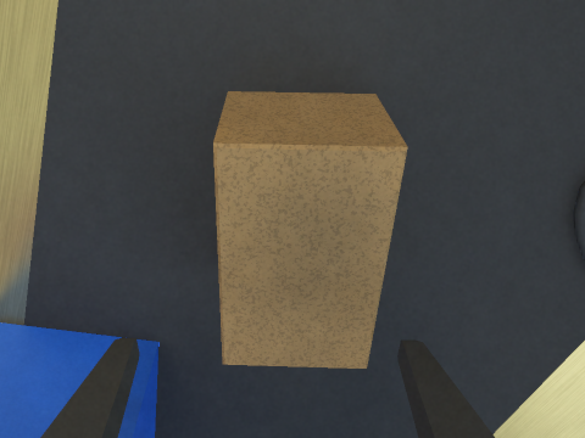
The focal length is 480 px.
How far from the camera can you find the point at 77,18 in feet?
0.415

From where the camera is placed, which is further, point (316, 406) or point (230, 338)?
point (316, 406)

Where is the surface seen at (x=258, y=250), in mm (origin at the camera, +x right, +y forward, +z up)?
(-8, 119, -8)

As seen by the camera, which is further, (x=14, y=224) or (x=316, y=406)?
(x=316, y=406)

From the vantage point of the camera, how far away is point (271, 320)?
0.131 m

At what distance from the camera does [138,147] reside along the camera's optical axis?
0.481 ft

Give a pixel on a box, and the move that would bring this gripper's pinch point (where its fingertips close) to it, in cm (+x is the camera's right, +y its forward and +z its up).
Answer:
(304, 225), offset (0.9, -0.8, 3.1)

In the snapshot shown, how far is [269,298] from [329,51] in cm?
7.0

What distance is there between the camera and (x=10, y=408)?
15.3 cm

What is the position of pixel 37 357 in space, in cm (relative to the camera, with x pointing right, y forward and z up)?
(-9.5, 17.2, -5.1)

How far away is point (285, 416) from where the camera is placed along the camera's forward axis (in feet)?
0.709

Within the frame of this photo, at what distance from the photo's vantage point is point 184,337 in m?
0.189

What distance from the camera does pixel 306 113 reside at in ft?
0.405

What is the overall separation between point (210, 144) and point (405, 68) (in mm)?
61

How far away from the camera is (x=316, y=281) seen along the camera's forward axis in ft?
0.409

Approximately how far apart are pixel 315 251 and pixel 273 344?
0.034 meters

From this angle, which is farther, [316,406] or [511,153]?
[316,406]

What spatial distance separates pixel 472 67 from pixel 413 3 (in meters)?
0.025
